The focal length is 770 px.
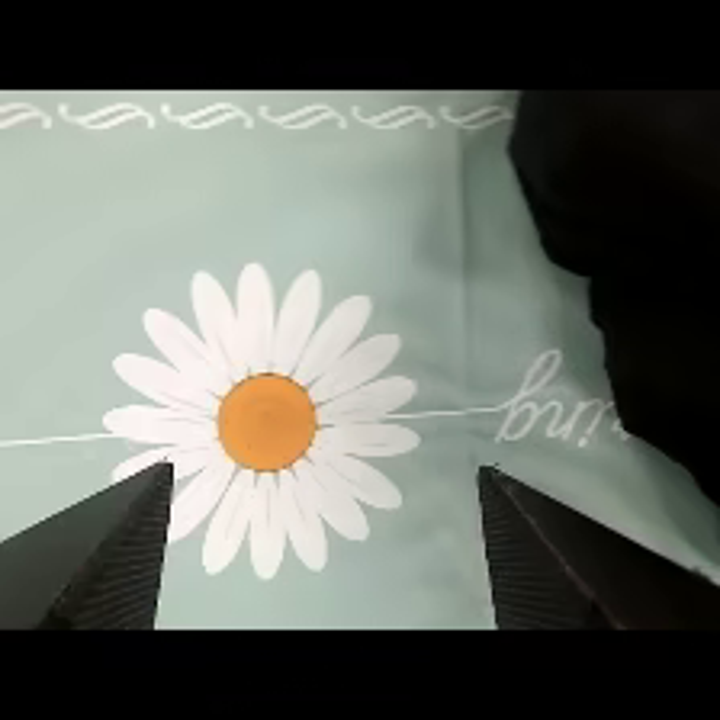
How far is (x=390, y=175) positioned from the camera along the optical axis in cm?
29.6

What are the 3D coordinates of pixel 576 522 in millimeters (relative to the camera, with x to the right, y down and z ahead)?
(31, 19, 99)

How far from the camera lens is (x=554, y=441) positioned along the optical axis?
325mm

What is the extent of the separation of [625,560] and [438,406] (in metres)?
0.22

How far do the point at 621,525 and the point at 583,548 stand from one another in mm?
269

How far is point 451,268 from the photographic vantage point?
306 millimetres

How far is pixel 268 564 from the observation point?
0.30 m

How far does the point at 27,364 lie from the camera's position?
27.3 centimetres

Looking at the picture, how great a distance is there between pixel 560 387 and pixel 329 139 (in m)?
0.14

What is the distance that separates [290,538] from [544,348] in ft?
0.42

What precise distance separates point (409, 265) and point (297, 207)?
0.05 meters

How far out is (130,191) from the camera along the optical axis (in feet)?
0.90

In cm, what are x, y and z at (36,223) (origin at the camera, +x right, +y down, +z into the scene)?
(-10.4, -5.2, 26.8)

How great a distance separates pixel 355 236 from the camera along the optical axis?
295mm

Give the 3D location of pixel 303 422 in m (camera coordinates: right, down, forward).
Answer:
(-0.012, 0.019, 0.298)

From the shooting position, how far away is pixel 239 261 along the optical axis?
0.938ft

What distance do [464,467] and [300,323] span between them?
0.09 meters

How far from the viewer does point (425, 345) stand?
0.31 meters
